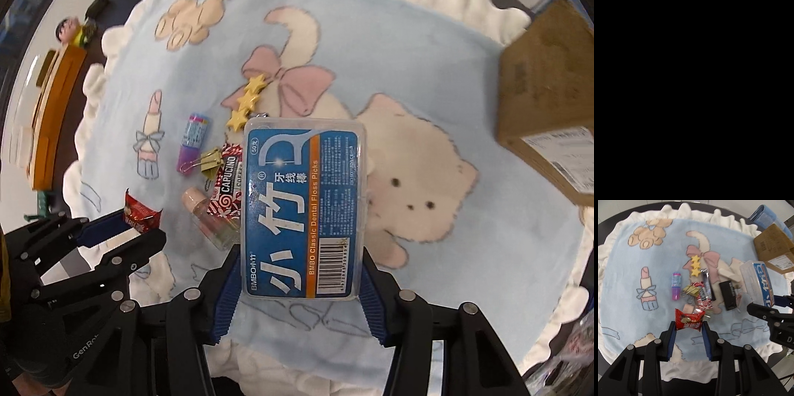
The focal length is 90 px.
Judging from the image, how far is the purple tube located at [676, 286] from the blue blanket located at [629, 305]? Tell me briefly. About 10.5 centimeters, straight-line.
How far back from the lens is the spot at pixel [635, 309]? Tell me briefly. The depth is 15.2 centimeters.
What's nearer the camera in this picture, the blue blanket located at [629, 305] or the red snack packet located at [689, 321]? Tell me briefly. I'd say the red snack packet.
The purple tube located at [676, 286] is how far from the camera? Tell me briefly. 16.6 centimeters.
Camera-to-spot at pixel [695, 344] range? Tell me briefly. Its depth is about 17.3 centimeters.
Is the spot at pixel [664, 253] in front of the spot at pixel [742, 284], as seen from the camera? yep
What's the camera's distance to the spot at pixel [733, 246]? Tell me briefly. The spot at pixel [733, 246] sits about 21.0 centimeters away.
